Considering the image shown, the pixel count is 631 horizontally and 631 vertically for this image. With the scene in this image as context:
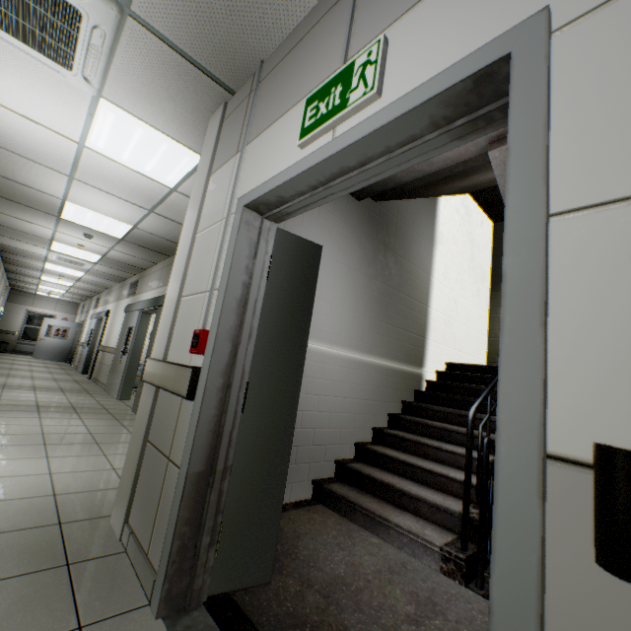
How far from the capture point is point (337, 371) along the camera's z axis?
3.50m

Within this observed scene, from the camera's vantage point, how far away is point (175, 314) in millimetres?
2271

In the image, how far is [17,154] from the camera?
3881 millimetres

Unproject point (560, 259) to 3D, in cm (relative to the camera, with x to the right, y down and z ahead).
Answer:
(51, -12, 66)

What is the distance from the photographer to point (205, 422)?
1.64 metres

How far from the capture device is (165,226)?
5355 millimetres

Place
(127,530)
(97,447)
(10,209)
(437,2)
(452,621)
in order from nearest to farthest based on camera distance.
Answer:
(437,2)
(452,621)
(127,530)
(97,447)
(10,209)

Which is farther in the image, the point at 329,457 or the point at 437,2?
the point at 329,457

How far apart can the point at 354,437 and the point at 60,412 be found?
16.0 feet

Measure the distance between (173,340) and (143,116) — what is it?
221cm

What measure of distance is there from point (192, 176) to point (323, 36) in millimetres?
2598

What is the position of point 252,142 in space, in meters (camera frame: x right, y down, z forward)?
(-0.40, -1.11, 2.03)

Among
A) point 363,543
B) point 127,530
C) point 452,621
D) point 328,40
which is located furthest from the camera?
point 363,543

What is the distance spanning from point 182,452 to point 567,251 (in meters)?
1.84

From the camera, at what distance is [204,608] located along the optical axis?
1555 mm

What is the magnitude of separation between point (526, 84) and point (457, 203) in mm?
5696

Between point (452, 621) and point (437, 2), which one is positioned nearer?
point (437, 2)

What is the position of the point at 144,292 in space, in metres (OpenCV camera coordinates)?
(-4.36, -0.59, 8.04)

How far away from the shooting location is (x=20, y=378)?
8.31m

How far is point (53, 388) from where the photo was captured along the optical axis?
24.3 ft

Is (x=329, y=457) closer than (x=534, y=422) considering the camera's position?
No

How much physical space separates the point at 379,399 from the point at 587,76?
144 inches

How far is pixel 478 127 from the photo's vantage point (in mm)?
1046
